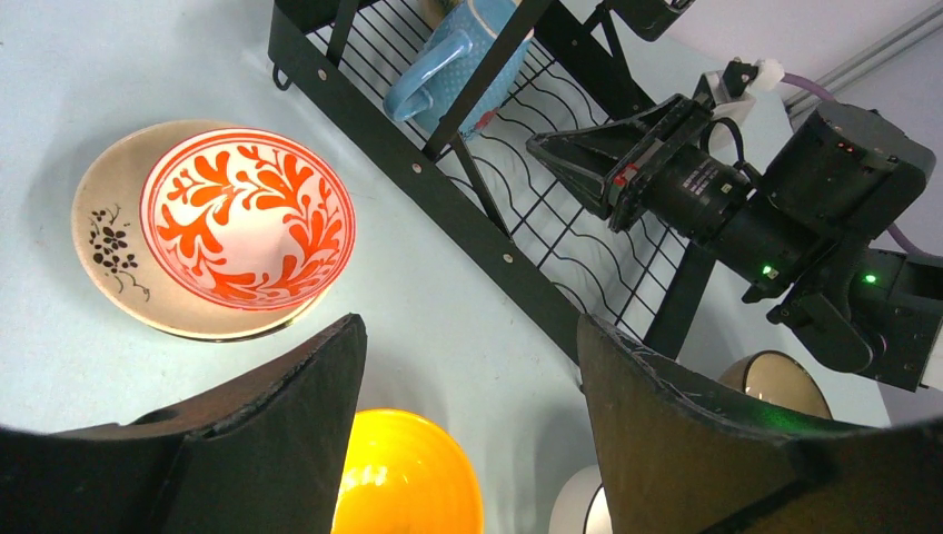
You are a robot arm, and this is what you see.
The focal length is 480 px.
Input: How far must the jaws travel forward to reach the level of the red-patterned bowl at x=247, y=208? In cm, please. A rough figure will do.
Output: 15 cm
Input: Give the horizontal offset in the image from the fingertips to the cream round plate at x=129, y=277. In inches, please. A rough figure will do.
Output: Left: 8 in
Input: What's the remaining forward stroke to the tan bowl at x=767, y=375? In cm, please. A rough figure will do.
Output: 13 cm
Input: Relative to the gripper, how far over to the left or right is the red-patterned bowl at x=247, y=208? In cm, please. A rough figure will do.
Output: Left: 15 cm
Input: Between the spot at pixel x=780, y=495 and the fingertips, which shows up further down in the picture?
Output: The spot at pixel x=780, y=495
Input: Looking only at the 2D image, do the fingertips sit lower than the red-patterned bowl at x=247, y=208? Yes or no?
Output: Yes
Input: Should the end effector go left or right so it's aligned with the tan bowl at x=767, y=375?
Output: Right
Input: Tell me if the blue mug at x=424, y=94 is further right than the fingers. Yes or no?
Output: No
